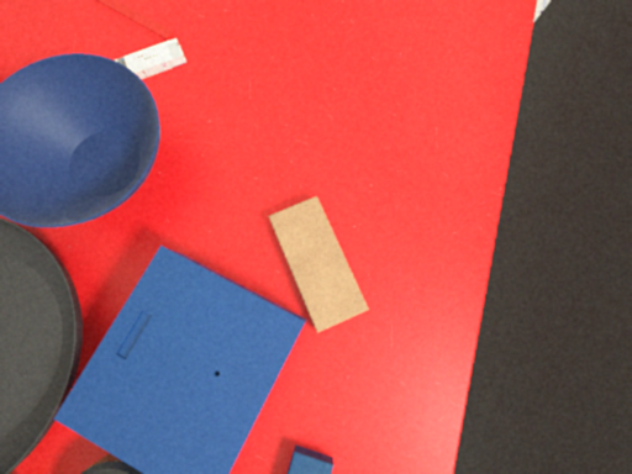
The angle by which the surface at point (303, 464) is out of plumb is 90 degrees.
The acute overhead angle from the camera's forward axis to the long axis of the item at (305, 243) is 25 degrees.
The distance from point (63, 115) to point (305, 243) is 11.3 inches.
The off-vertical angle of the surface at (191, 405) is 90 degrees.
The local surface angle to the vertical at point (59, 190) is 45 degrees.
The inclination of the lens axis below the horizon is 78 degrees.
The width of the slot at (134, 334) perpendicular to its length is 0.4 inches.
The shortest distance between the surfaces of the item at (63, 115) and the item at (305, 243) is 4.5 inches.
